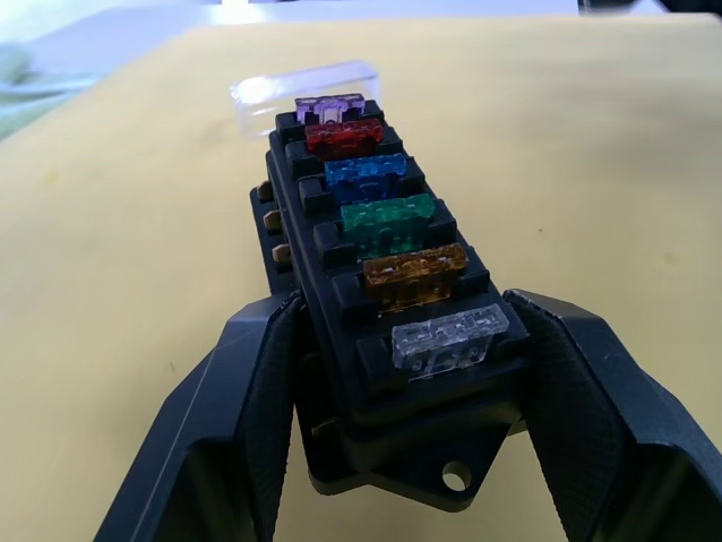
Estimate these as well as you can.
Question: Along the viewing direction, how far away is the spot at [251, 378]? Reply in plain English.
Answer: 0.064 m.

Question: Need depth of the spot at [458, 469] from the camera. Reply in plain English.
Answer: 0.082 m from the camera.

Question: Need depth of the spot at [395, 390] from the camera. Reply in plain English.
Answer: Looks like 0.074 m.

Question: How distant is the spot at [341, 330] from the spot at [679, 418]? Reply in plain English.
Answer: They're about 0.052 m apart.

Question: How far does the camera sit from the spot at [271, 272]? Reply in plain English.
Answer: 0.115 m, roughly.

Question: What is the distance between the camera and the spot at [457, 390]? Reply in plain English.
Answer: 0.076 m from the camera.

